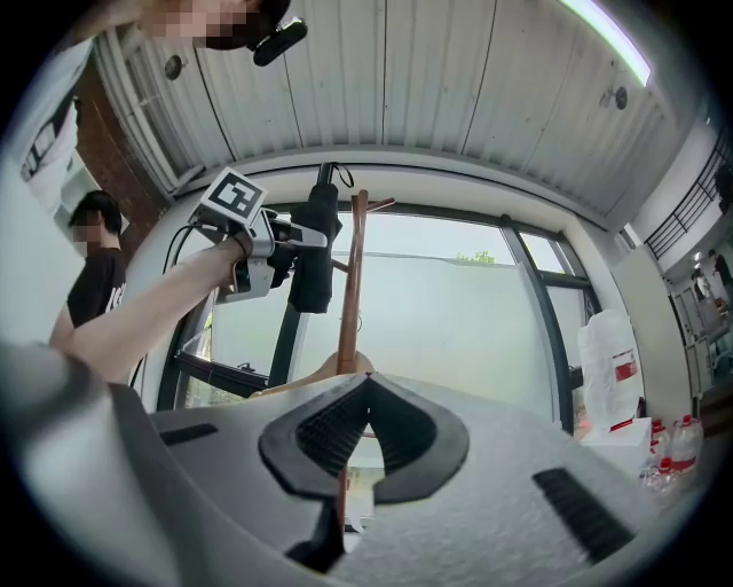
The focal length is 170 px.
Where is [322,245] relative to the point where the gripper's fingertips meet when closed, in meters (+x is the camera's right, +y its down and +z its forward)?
(-0.068, -0.126, 0.169)

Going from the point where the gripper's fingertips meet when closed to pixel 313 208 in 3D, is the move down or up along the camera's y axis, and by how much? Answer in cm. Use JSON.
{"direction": "up", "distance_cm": 19.8}

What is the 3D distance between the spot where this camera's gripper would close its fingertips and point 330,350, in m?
0.87

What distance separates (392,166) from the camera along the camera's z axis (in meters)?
1.24

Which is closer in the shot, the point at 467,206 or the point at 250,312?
the point at 250,312

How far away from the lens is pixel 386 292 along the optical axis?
3.530 ft

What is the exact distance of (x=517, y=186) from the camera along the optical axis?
1.19 m

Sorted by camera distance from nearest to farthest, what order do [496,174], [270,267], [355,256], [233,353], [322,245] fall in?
[270,267]
[322,245]
[355,256]
[233,353]
[496,174]

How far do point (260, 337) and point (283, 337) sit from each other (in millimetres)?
376

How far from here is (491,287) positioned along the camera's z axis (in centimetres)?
108.6

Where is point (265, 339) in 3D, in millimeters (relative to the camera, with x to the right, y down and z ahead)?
(-701, 340, 1053)

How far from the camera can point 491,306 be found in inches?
39.94

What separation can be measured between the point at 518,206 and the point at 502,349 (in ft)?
4.60

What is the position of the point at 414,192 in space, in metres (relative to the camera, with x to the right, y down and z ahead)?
(0.400, -0.854, 1.365)

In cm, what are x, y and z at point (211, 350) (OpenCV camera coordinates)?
(-123.2, 47.4, 104.3)

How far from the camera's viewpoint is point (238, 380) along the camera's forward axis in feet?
2.44

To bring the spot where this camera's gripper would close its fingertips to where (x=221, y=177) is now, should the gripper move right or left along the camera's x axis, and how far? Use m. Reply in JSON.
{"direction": "left", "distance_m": 0.165}

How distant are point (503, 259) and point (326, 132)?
6.227 feet

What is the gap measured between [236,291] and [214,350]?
1413mm

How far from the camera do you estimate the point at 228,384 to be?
73.3 cm

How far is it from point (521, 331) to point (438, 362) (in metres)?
0.66

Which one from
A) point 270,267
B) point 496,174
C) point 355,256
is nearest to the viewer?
point 270,267

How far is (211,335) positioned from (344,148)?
6.195ft

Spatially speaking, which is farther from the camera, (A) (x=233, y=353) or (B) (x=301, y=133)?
(B) (x=301, y=133)

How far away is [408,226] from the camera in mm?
1422

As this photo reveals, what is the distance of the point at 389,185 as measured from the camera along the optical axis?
1.33 m

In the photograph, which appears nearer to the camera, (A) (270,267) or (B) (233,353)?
(A) (270,267)
